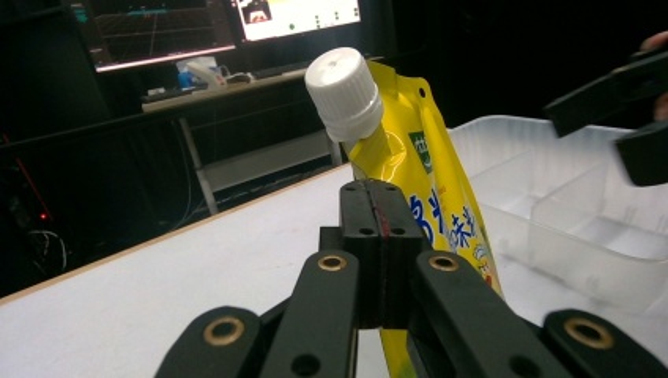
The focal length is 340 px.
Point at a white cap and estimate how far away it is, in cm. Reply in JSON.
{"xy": [342, 88], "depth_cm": 12.4}
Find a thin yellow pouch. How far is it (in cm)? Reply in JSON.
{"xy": [378, 112], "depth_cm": 14.1}
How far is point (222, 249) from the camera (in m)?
0.424
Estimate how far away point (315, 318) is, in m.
0.056
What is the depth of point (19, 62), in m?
1.342
